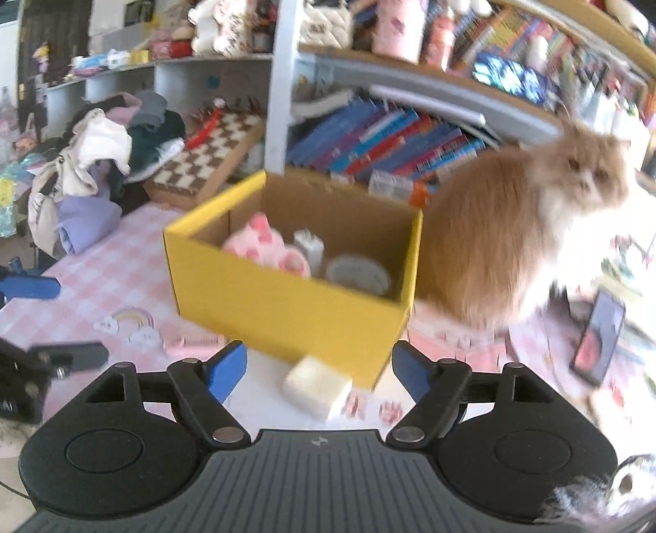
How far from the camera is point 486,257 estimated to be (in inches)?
13.67

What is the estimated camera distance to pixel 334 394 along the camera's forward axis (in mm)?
259

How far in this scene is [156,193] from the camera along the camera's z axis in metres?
0.54

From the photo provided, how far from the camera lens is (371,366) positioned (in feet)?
0.89

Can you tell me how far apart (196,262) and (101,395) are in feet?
0.72

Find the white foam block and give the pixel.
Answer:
(316, 384)

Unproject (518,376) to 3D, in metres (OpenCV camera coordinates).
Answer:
(0.060, 0.031, 0.074)

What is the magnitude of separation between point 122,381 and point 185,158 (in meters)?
0.60

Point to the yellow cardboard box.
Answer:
(286,311)

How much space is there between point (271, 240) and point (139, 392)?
0.27 meters

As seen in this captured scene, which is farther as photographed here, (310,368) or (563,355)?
(563,355)

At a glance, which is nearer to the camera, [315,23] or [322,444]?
[322,444]

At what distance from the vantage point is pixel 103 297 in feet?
1.11

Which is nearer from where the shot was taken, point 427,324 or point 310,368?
point 310,368

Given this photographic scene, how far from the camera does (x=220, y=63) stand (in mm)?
785

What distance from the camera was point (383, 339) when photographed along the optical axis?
0.814 ft

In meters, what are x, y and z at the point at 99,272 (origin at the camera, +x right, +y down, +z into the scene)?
(-0.324, 0.000, 0.374)

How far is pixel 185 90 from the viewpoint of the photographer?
0.76 metres

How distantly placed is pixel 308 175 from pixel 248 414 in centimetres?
53.9
